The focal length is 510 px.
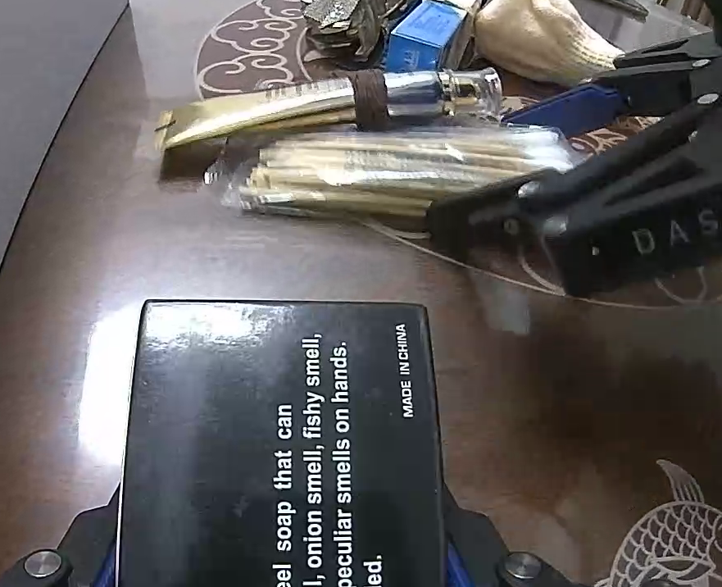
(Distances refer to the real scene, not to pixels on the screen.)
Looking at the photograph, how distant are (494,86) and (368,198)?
0.076 m

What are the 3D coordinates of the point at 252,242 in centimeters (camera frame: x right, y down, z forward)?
(-3.7, -1.8, 17.0)

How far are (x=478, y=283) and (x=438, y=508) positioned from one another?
0.099 m

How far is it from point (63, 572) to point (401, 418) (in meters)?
0.069

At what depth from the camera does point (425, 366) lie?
101 mm

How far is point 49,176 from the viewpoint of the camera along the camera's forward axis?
0.180m

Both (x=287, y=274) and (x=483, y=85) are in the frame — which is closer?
(x=287, y=274)

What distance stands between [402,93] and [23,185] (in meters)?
0.154

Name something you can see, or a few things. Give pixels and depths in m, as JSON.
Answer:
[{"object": "swab bag", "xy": [374, 172], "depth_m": 0.175}, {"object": "brown table", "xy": [578, 426], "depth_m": 0.144}, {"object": "black box", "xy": [283, 508], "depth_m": 0.082}]

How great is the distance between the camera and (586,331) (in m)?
0.167

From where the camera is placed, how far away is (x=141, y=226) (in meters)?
0.168

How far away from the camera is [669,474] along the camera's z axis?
0.138m

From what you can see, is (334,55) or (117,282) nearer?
(117,282)

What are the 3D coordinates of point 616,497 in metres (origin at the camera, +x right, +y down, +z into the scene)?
(0.081, 0.059, 0.132)

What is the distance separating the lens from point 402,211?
18.1cm

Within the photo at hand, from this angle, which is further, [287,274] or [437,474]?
[287,274]

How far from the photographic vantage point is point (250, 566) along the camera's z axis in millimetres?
76

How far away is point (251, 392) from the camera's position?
0.093 metres
